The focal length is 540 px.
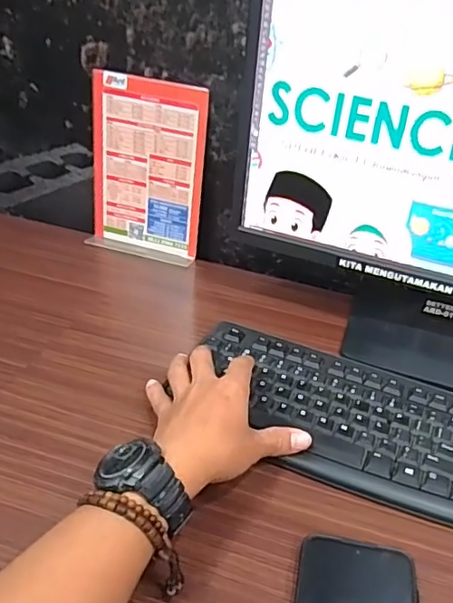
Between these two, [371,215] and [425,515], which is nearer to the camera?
[425,515]

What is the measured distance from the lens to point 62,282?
0.72m

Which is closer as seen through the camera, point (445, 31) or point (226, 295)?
point (445, 31)

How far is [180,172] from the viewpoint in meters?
0.71

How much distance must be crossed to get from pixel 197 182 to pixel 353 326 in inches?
10.82

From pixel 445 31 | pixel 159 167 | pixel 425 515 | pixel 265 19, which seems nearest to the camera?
pixel 425 515

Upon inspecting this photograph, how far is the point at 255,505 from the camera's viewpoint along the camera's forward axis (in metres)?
0.41

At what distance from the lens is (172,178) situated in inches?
28.29

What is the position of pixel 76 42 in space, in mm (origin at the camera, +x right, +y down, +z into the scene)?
(-178, -310, 698)

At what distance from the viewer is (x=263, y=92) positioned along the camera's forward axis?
54.8 cm

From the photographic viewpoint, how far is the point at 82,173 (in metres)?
0.79

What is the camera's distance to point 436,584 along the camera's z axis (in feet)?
1.16

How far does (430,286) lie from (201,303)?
265 mm

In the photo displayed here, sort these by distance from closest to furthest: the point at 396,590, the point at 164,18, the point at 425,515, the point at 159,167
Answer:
the point at 396,590 → the point at 425,515 → the point at 164,18 → the point at 159,167

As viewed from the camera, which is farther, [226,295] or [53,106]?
[53,106]

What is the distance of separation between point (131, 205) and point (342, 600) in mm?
567

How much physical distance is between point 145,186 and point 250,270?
0.18 metres

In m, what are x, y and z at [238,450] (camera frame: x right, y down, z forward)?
(0.009, 0.110, 0.384)

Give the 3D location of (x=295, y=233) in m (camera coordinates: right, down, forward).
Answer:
(0.078, -0.074, 0.599)

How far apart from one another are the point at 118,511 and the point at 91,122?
56.3cm

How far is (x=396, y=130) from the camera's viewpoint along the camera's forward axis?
51.3cm

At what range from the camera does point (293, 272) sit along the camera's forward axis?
2.469ft

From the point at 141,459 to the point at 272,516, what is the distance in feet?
0.43
